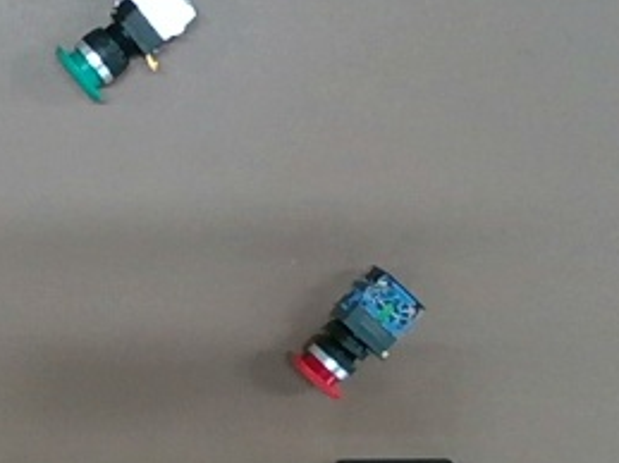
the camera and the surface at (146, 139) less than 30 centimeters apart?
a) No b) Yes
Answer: a
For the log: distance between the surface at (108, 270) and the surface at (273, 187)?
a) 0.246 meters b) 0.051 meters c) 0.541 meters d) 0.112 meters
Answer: d
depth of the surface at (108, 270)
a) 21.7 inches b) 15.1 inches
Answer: a
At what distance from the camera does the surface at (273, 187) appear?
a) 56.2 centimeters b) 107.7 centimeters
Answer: a
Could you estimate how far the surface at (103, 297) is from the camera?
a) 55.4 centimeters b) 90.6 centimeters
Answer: a
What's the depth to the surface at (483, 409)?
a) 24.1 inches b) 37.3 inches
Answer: a
